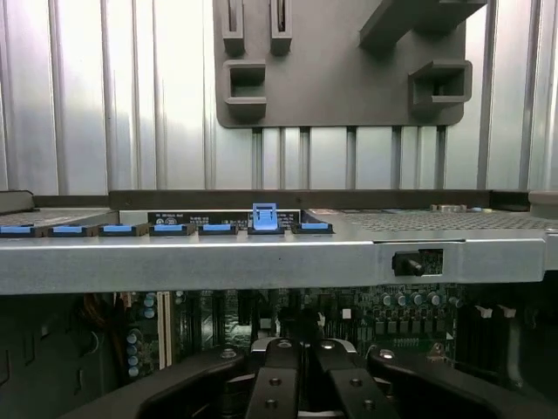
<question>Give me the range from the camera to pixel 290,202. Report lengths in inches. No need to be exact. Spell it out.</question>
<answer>eleven inches</answer>
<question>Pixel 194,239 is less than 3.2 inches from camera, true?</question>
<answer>no</answer>
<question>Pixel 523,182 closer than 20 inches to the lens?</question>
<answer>yes</answer>
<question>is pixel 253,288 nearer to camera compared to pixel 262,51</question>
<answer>yes</answer>
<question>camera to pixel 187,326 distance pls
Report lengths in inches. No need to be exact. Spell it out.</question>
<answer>eleven inches</answer>
